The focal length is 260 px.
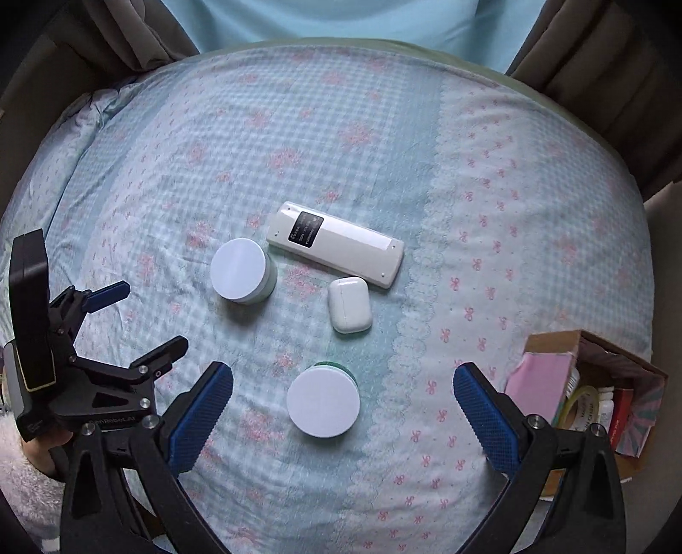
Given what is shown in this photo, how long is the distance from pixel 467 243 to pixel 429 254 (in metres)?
0.049

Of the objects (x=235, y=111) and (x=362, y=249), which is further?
(x=235, y=111)

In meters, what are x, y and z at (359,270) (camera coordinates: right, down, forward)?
(0.018, -0.019, 0.270)

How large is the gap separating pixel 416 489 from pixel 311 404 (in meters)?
0.181

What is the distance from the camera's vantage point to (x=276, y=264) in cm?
29.2

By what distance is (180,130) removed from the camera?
1.097 feet

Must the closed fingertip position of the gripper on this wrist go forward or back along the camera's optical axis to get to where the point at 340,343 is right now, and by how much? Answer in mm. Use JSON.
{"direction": "forward", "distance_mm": 144}

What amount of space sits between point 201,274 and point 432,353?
291 millimetres

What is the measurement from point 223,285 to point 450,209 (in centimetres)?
27.0

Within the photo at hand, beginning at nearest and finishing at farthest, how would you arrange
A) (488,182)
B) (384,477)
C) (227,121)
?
(384,477) → (488,182) → (227,121)

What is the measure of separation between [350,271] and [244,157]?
222mm

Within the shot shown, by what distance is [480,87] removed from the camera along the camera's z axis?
0.955ft

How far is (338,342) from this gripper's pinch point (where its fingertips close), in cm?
14.5

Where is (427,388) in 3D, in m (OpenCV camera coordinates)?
(0.093, 0.108, 0.258)

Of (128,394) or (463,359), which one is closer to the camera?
(128,394)

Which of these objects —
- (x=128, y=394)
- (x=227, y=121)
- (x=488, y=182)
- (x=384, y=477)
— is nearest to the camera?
(x=128, y=394)

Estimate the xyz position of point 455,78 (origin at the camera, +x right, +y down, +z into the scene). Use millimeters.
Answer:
(189, -350, 298)

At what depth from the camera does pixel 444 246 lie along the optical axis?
0.275 m

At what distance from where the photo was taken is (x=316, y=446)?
257 mm

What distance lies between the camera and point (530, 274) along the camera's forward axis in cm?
25.7

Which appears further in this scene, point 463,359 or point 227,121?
point 227,121

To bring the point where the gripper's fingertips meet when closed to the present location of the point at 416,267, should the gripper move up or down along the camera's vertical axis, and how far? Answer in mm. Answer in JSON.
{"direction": "up", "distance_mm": 60}

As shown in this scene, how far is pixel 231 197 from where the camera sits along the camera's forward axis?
0.306m

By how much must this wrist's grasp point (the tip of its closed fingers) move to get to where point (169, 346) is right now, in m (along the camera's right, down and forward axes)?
(-0.132, 0.007, 0.034)

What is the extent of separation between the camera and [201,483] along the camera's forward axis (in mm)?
254

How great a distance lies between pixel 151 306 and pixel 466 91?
1.906 feet

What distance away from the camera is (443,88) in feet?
0.982
